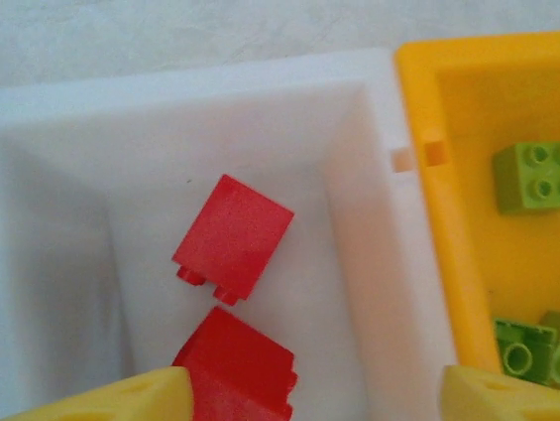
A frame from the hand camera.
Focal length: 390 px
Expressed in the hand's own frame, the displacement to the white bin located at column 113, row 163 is 0.07 m left, 0.04 m up and 0.07 m forward.
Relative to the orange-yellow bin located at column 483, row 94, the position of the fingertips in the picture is lower.
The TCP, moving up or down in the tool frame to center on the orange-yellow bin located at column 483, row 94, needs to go 0.06 m up.
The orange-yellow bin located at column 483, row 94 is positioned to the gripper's right.
